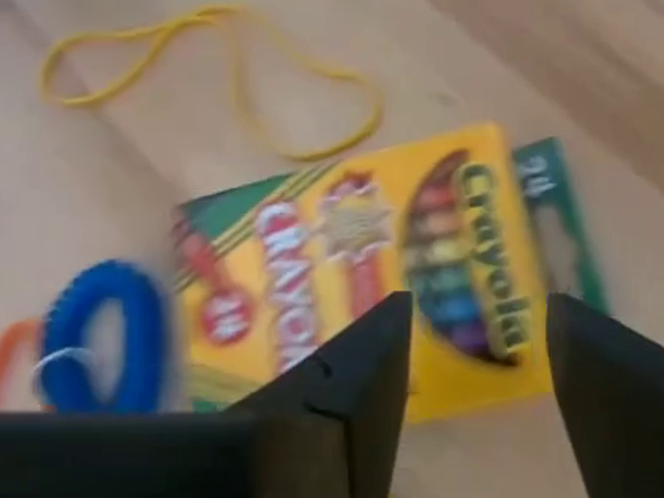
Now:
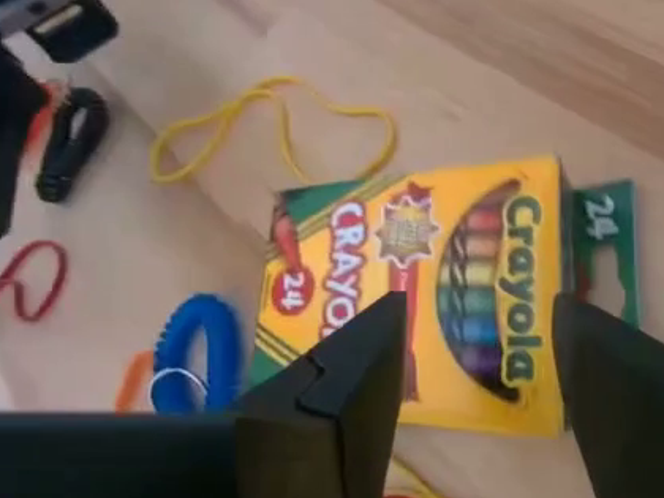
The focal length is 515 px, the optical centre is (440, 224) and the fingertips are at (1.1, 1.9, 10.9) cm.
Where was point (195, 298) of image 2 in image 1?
[105, 264]
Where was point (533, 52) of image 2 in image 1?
[527, 36]
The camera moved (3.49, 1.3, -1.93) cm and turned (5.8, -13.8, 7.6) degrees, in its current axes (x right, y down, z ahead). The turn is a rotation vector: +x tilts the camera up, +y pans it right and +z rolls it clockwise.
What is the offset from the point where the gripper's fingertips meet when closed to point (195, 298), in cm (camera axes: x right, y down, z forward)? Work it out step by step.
In image 1: (105, 264)
Lens distortion: small
Without the rotation = (105, 264) rotated by (-5.8, 13.8, -7.6) degrees = (267, 342)
Disparity in x = 267 − 195 = 72 px
Pixels from centre = 267 − 440 = -173 px
Depth = (focal length × move right − pixels from centre × move ahead) ÷ disparity = (515 × 3.49 − (-173) × (-1.93)) ÷ 72 = (1797.35 − 333.89) ÷ 72 = 1463.46 ÷ 72 = 20.3 cm
Right of the camera = (x − centre x) × depth ÷ focal length = (195 − 440) × 20.3 ÷ 515 = -9.7 cm
Down from the camera = (y − centre y) × depth ÷ focal length = (298 − 224) × 20.3 ÷ 515 = 2.9 cm
From the fingertips = (right, down, depth) − fingertips = (-9.7, 2.9, 20.3) − (1.1, 1.9, 10.9) = (-10.8, 1.0, 9.4) cm
Between the fingers? no
